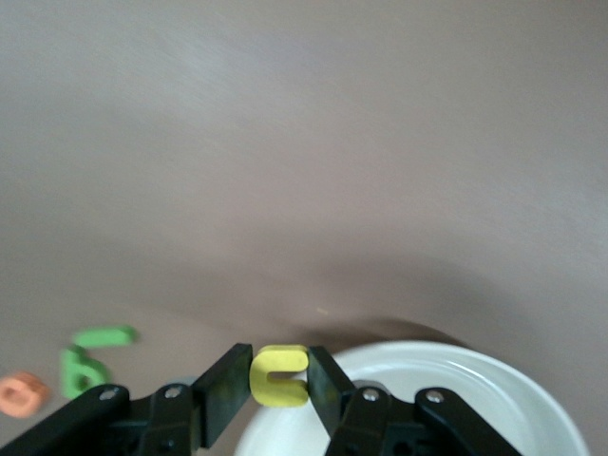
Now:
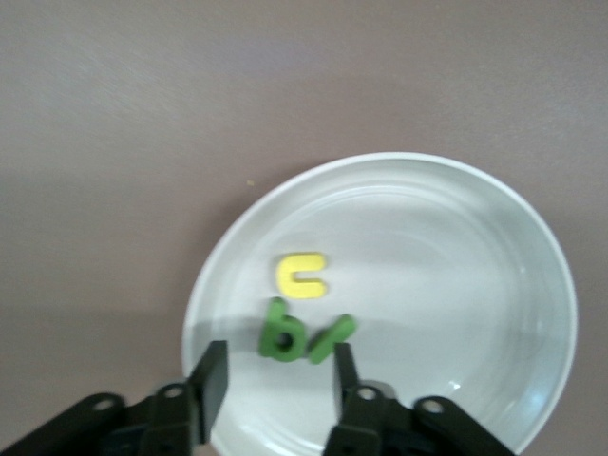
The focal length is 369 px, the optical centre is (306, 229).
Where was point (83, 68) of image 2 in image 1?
[221, 184]
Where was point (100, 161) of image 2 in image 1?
[210, 259]
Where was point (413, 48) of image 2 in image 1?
[503, 242]
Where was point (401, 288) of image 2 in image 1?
hidden
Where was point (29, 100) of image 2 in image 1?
[170, 197]
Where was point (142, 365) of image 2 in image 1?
hidden
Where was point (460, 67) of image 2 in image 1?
[539, 268]
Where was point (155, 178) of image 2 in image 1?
[250, 285]
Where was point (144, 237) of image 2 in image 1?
[225, 329]
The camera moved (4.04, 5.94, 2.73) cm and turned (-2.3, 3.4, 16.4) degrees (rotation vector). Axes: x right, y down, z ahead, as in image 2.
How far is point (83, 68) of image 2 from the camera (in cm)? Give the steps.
Same point in image 1: (221, 184)
Lens distortion: small
Corrected for the turn = (221, 184) rotated by (2.3, -3.4, -16.4) degrees = (186, 198)
Parallax in y = 198 - 68 = 130 px
Pixels from centre = 198 - 229 = -31 px
Depth = (focal length * move down - pixels from centre * move ahead) / parallax = (369 * 5.94 - (-31) * 2.73) / 130 = (2191.86 - (-84.63)) / 130 = 2276.49 / 130 = 17.5 cm
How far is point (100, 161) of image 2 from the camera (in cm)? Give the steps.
Same point in image 1: (210, 259)
Lens distortion: small
Corrected for the turn = (210, 259) rotated by (2.3, -3.4, -16.4) degrees = (197, 274)
Parallax in y = 274 - 161 = 113 px
Pixels from centre = 274 - 229 = 45 px
Depth = (focal length * move down - pixels from centre * move ahead) / parallax = (369 * 5.94 - 45 * 2.73) / 113 = (2191.86 - 122.85) / 113 = 2069.01 / 113 = 18.3 cm
